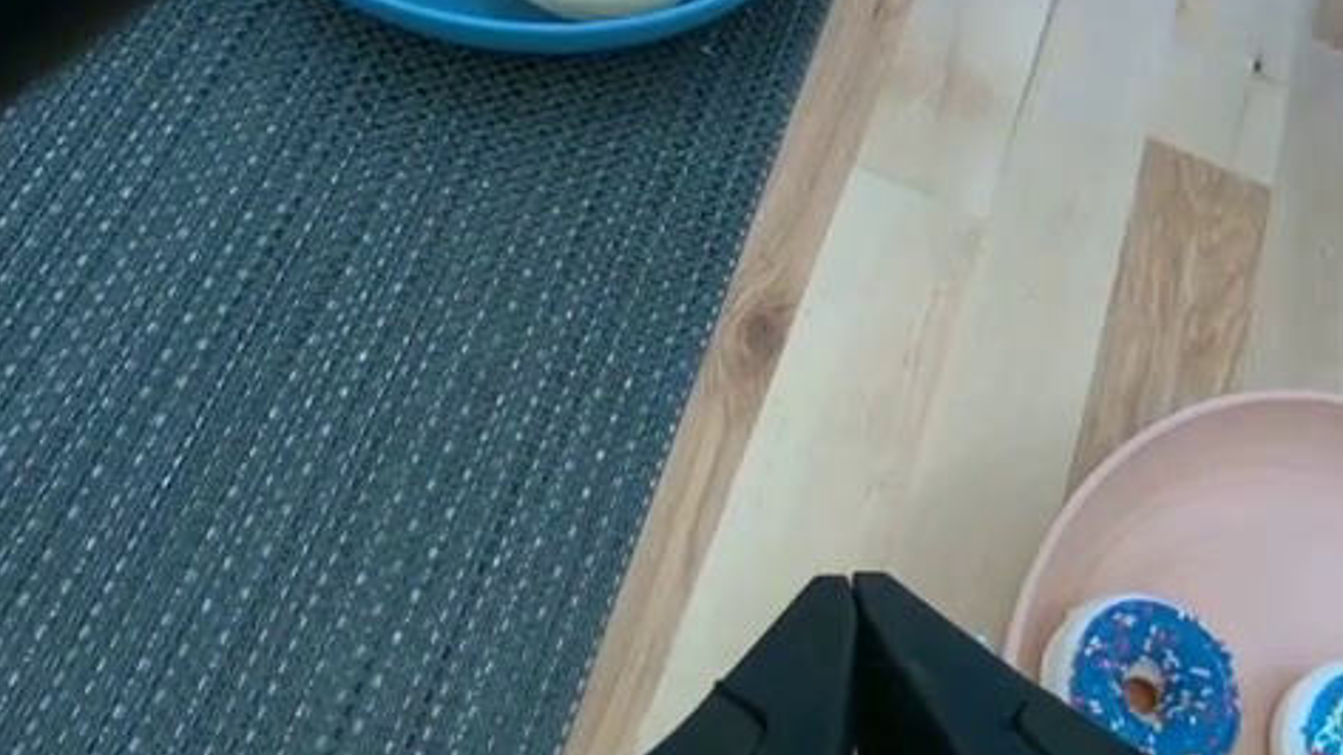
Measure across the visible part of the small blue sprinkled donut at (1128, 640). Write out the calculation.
True size ≈ 4.8 cm
Edges: (1065, 622), (1240, 727)
Size in the image = √((1240 − 1065)² + (727 − 622)²) = 204 px
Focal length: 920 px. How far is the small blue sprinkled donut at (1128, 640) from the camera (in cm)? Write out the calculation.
Depth = focal length × true size / size in the image = 920 × 4.8 / 204 = 21.6 cm
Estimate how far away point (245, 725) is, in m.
0.201
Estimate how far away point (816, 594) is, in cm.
9.9
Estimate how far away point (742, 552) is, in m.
0.234
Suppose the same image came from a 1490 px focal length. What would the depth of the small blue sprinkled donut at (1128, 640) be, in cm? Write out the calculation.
Depth = focal length × true size / size in the image = 1490 × 4.8 / 204 = 35.1 cm
